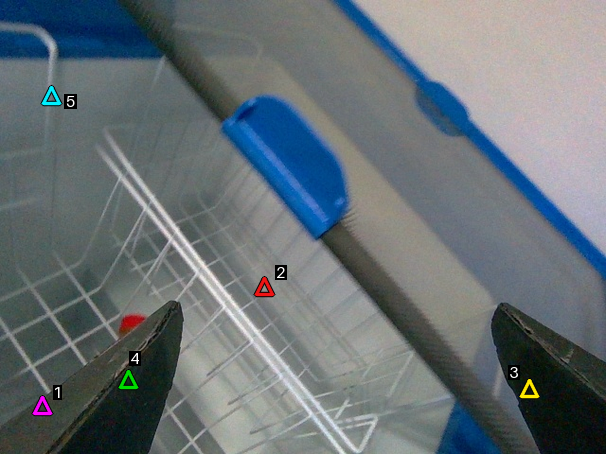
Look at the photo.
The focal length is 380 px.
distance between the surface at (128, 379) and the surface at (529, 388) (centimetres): 8.7
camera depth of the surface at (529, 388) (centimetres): 8.5
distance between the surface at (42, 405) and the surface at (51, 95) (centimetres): 32.0
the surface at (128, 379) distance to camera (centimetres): 7.4
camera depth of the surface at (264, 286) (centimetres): 66.9
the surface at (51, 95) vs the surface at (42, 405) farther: surface at (51, 95)
